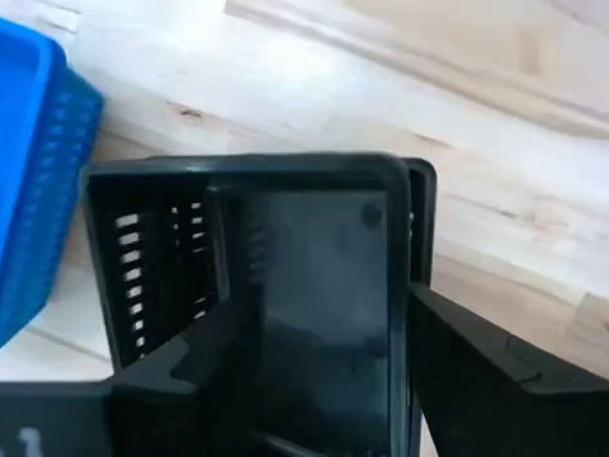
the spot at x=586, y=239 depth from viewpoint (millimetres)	210
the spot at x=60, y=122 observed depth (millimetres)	171
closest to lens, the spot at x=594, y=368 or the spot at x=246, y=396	spot at x=246, y=396
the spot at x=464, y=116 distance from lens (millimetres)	207
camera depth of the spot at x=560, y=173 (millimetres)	207
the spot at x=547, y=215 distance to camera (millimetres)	210
